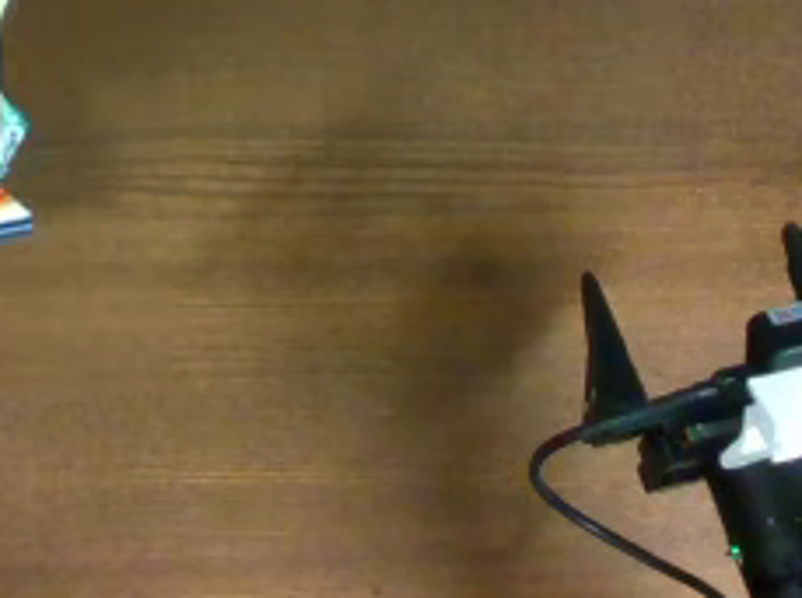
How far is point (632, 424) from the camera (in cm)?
71.2
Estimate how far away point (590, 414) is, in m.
0.751
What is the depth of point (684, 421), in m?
0.699
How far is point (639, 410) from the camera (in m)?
0.703
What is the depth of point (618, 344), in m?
0.728
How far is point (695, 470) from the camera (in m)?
0.726
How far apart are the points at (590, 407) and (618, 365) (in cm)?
4.6
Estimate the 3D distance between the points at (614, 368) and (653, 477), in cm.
5.5
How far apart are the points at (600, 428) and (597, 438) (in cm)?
1.5
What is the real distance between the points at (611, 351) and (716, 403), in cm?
5.1
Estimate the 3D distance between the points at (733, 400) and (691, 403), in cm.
1.8
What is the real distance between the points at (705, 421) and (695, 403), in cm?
0.9
